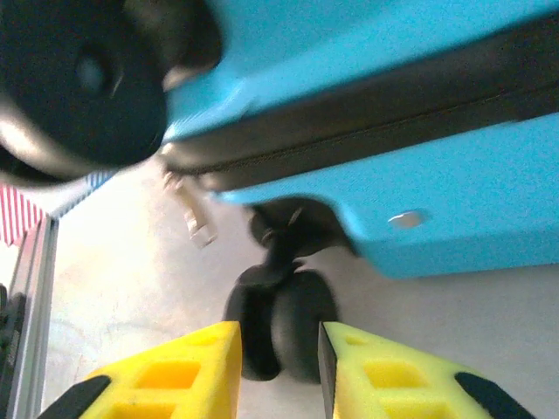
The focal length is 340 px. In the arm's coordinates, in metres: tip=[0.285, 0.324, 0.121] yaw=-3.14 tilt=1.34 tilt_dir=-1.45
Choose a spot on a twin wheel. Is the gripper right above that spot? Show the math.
Twin wheel: at (284, 305)
Where the gripper would land: below the image
Error right in the image ≈ -0.021 m
Error up in the image ≈ 0.044 m
Image right, in the arm's axes = (cos(yaw), sin(yaw)) = (cos(-3.14), sin(-3.14)) = (-1.000, -0.002)
Image up, in the arm's axes = (-sin(yaw), cos(yaw)) = (0.002, -1.000)
Move = error right × image right + error up × image up = -0.021 × (-1.000, -0.002) + 0.044 × (0.002, -1.000) = (0.021, -0.044) m
Goal = tip + move = (0.285, 0.324) + (0.021, -0.044) = (0.306, 0.280) m
Distance to move = √(0.021² + (-0.044)²) = 0.049 m
Lined up (within 0.02 m)? 0.049 ≥ 0.02, so no
